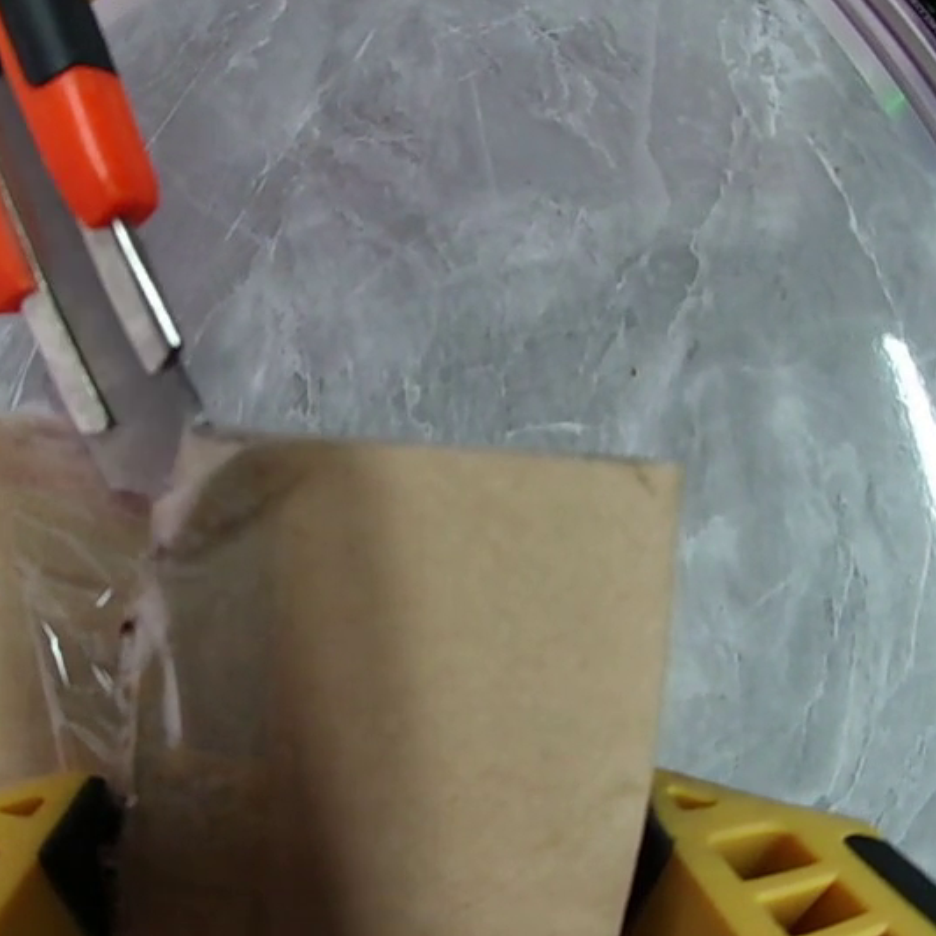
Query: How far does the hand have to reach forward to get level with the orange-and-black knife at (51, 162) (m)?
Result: 0.027m.
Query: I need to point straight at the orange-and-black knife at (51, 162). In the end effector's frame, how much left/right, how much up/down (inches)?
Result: 1.5in to the left and 3.1in up.
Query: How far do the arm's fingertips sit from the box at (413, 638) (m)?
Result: 0.035m.
